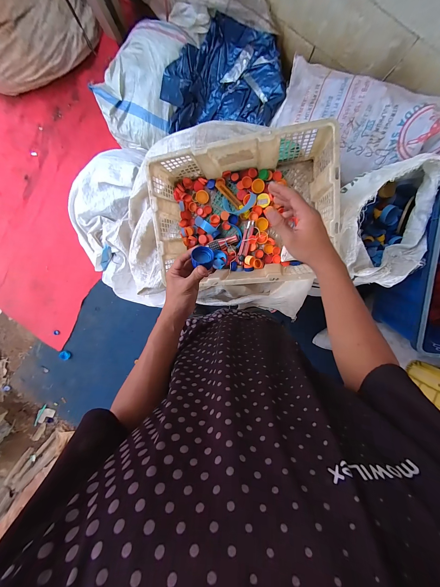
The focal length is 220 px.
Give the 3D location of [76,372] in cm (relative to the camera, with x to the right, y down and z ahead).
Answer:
(-104.8, 57.8, 158.3)

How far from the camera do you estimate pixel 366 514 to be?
0.164 metres

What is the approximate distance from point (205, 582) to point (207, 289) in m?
0.656

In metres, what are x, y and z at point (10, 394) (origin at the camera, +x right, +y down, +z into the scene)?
(-1.520, 0.728, 1.573)

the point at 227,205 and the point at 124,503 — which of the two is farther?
the point at 227,205

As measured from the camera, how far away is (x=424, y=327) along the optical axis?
722mm

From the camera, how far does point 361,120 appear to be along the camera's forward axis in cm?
73.0

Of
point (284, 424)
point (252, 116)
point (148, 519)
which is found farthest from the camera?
point (252, 116)

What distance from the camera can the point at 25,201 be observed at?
4.775 feet

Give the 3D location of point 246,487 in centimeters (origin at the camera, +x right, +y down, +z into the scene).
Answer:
(2.3, 16.6, 18.6)

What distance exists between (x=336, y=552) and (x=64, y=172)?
1926 mm

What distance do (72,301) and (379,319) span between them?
1.792 m

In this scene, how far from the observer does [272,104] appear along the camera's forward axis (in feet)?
3.012

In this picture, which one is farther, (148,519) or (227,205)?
(227,205)

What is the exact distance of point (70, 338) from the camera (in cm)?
151.3

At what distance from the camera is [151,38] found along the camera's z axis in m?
0.928

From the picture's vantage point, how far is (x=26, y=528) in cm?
20.2

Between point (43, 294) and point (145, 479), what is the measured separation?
1.655m

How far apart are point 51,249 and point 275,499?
1732 mm

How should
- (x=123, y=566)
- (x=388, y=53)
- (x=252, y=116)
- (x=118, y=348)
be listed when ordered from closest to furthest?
(x=123, y=566) < (x=388, y=53) < (x=252, y=116) < (x=118, y=348)

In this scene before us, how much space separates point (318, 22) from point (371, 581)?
1.334 m

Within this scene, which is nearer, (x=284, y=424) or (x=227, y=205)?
(x=284, y=424)

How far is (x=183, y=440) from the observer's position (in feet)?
0.777
